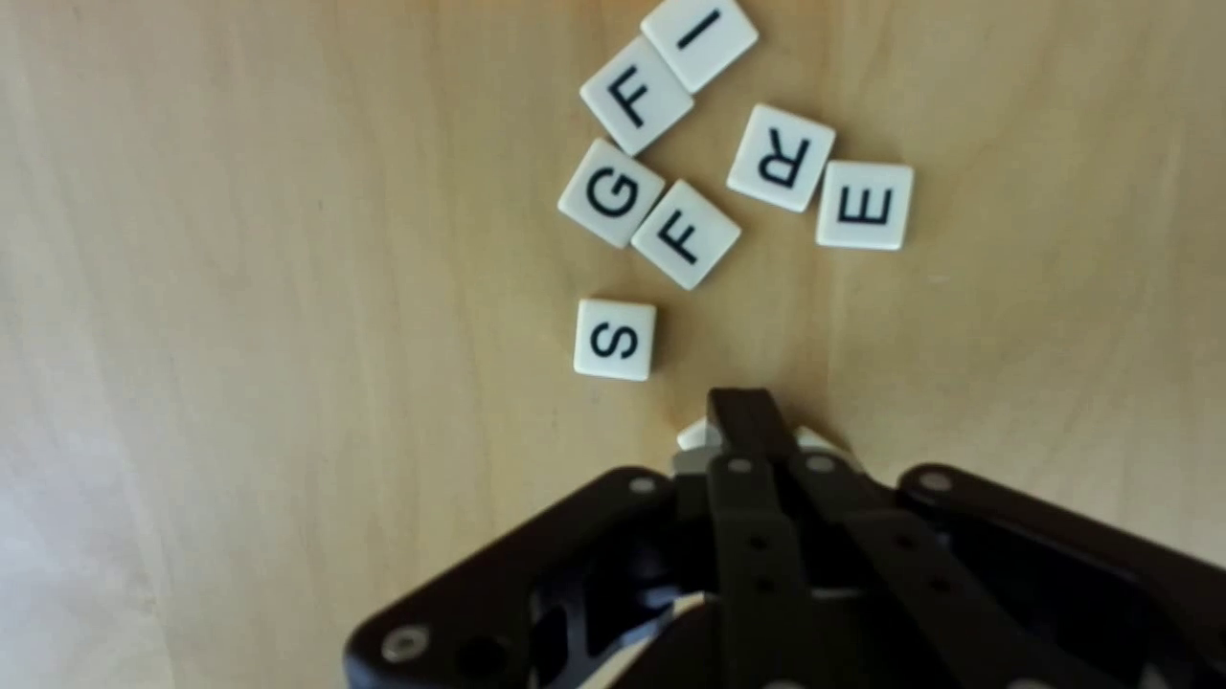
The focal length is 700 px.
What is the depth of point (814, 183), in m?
0.156
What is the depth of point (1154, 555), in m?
0.101
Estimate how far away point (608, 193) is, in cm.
16.0
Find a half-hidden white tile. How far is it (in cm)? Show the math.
Pixel: (636, 97)
Edge pixels: (609, 62), (663, 131)
Apparent size = √((663 − 609)² + (131 − 62)²) = 88 px
Physical size ≈ 1.9 cm
Depth = focal length × physical size / apparent size = 700 × 1.9 / 88 = 15.1 cm
